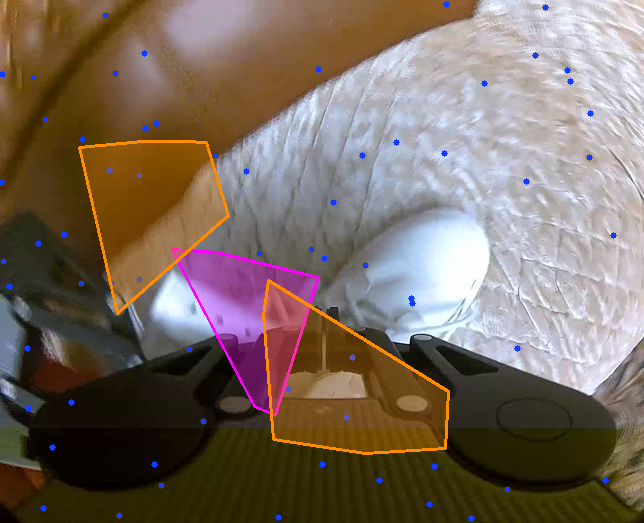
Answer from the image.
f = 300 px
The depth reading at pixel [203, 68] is 31 cm.
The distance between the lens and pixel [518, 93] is 30 cm.
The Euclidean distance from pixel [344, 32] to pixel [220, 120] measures 22 cm.
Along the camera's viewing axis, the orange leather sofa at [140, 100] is 31 cm out.
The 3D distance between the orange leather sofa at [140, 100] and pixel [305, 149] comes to 24 cm.
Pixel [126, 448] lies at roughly 4 cm from the camera.
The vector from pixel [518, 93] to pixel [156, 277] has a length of 58 cm.
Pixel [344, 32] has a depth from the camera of 34 cm.
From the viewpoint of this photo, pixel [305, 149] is 37 cm away.
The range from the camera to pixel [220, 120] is 38 cm.
